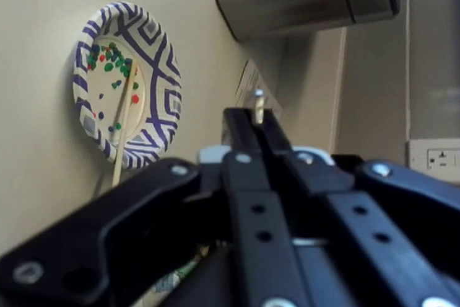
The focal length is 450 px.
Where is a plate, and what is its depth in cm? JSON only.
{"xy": [123, 39], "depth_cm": 44.0}
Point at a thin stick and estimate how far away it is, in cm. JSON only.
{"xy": [128, 84], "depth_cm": 43.9}
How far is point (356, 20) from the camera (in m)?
0.576
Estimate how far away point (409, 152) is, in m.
0.623
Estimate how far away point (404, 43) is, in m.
0.739
